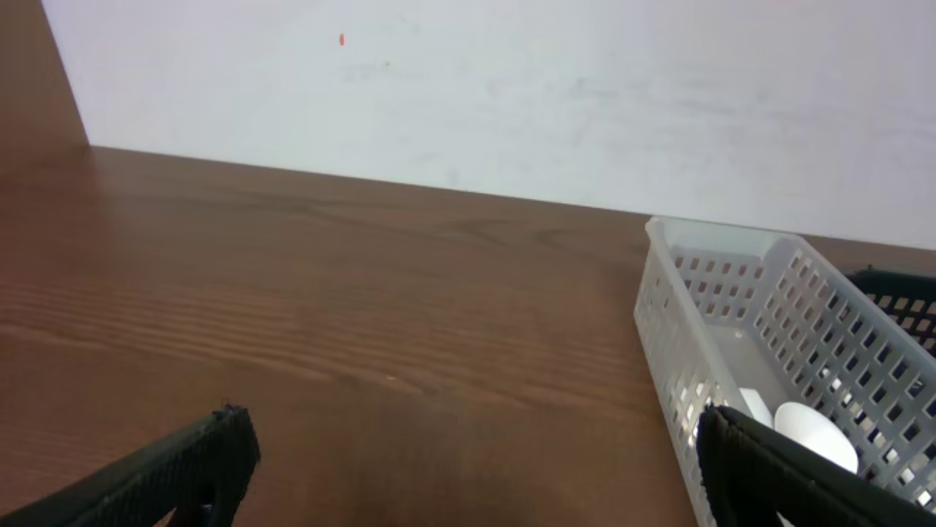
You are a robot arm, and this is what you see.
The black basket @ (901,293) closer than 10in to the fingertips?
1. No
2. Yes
1
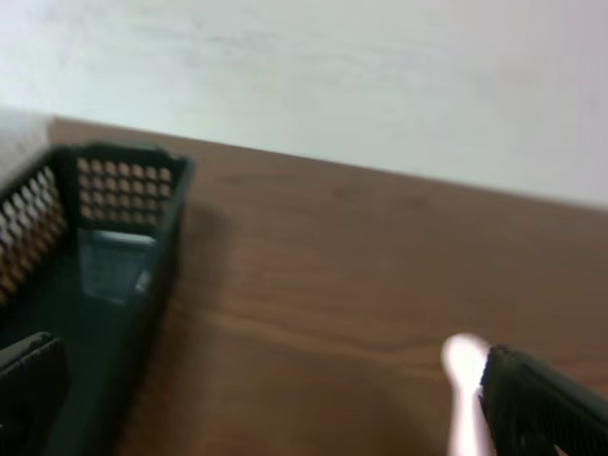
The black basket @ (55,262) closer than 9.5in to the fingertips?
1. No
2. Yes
1
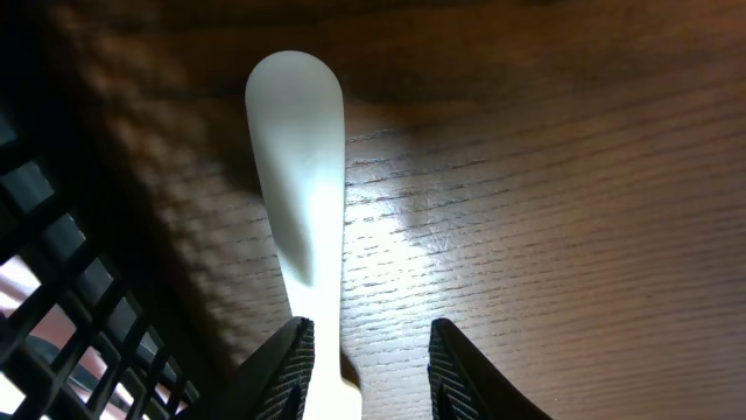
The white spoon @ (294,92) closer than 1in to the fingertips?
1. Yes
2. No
2
